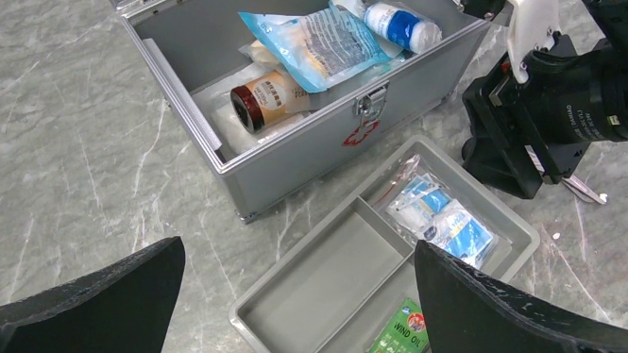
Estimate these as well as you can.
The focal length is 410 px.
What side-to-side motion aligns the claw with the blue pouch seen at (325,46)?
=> Right: 1.4 cm
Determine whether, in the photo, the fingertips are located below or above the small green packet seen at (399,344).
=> Above
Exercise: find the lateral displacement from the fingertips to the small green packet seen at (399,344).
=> Right: 7.5 cm
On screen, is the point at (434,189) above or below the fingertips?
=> Above
